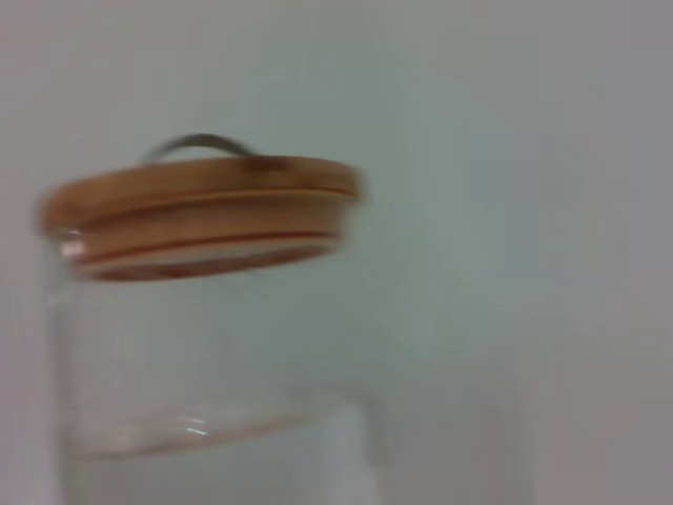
1. Estimate depth: the surface at x=240, y=352.
The camera sees the surface at x=240, y=352 at a depth of 359 millimetres.
2. Does the photo show a wooden lid? (yes/no)
yes
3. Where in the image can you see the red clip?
This photo doesn't show any red clip.
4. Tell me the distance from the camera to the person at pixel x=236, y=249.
I can't answer that: there isn't a person in the photo.
